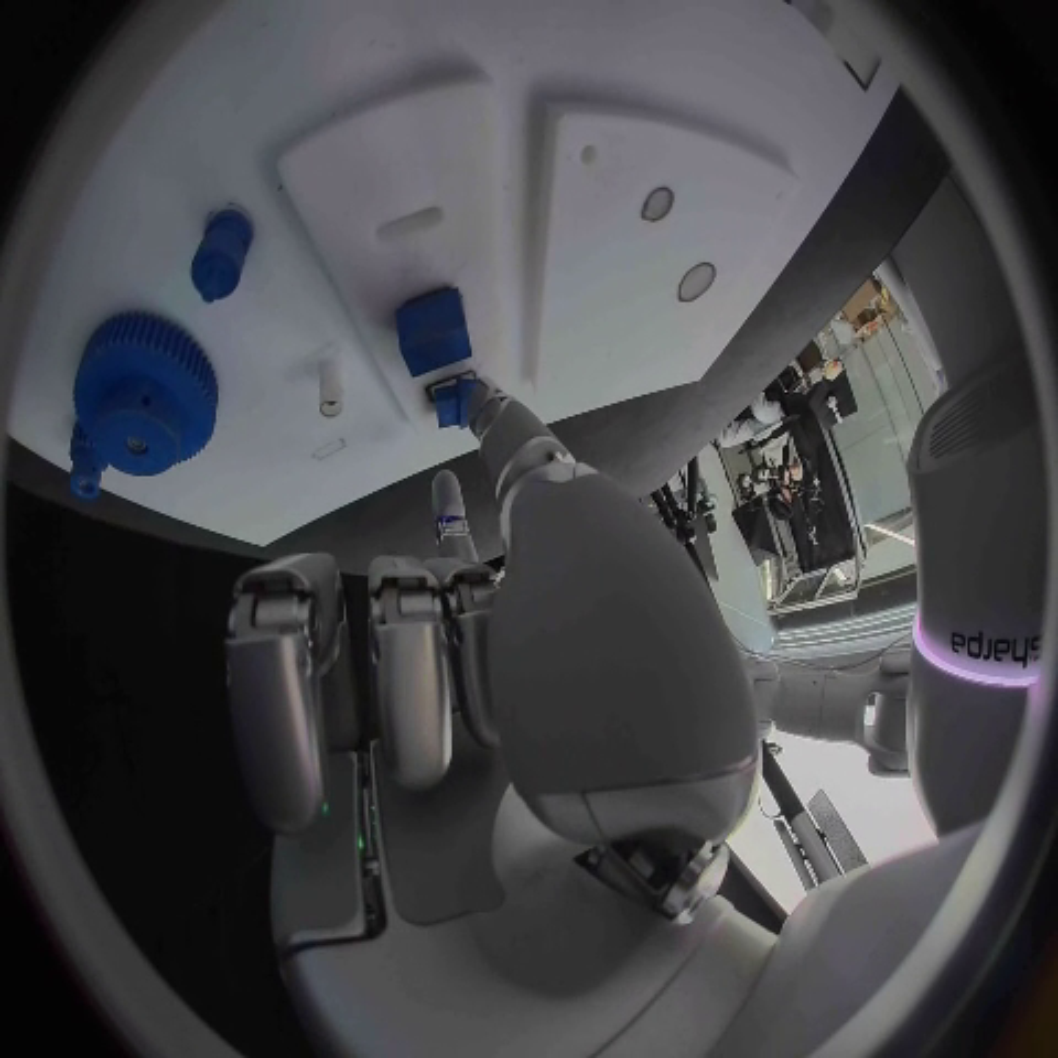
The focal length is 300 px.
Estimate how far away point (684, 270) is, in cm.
10.1
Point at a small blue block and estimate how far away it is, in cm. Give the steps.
Pixel: (430, 329)
Edges: (424, 296), (441, 367)
Size in pixels = sqrt((441 - 424)^2 + (367 - 296)^2) = 73 px
Real size ≈ 2.0 cm
Depth = focal length * real size / size in pixels = 300 * 2.0 / 73 = 8.2 cm
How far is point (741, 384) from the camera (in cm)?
26.6
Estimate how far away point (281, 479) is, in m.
0.135
